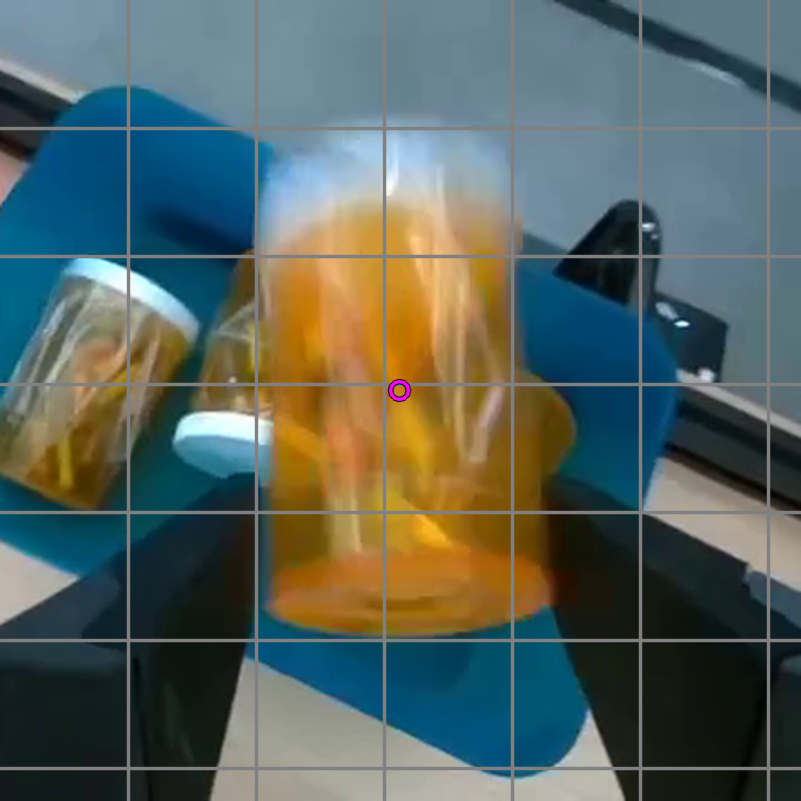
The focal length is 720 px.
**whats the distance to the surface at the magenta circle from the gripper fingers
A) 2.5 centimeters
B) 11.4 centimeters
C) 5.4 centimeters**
A) 2.5 centimeters

